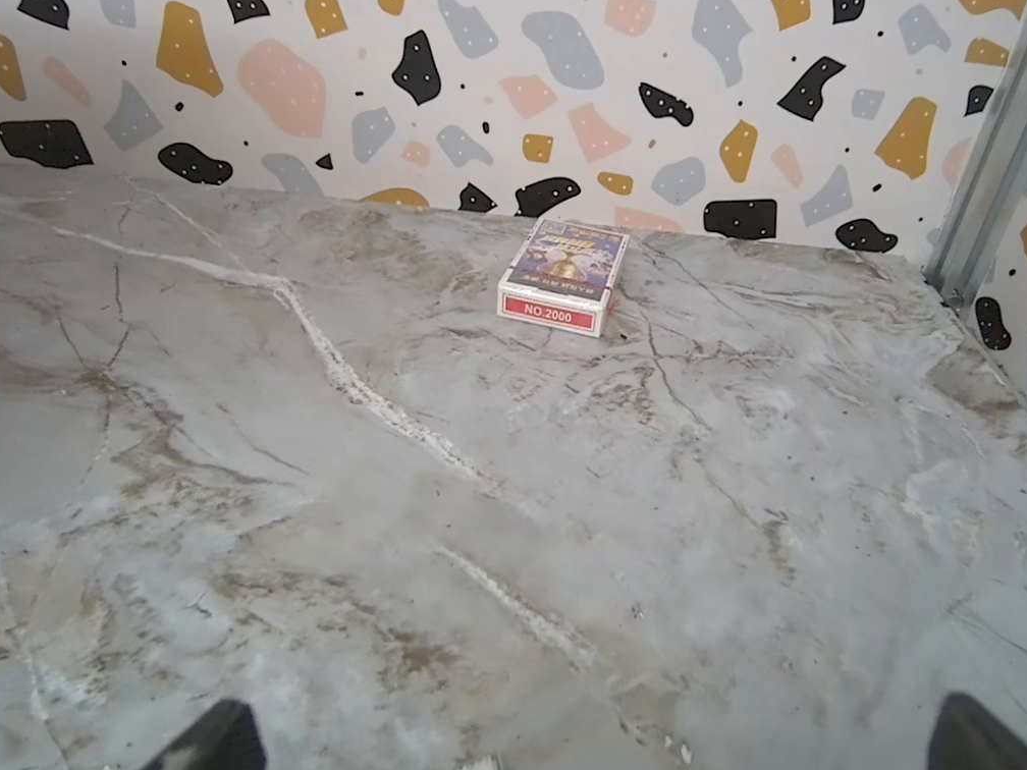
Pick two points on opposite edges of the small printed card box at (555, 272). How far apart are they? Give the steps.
Real size ≈ 6.1 cm
Edge pixels: (510, 262), (614, 287)
Apparent size = √((614 - 510)² + (287 - 262)²) = 107 px
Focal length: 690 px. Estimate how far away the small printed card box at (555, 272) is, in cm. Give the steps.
Distance from the camera = focal length × real size / apparent size = 690 × 6.1 / 107 = 39.3 cm
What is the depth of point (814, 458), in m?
0.317
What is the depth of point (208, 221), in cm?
42.5
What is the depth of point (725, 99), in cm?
47.7
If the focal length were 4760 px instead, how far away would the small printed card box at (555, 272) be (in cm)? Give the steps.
Distance from the camera = focal length × real size / apparent size = 4760 × 6.1 / 107 = 271.4 cm
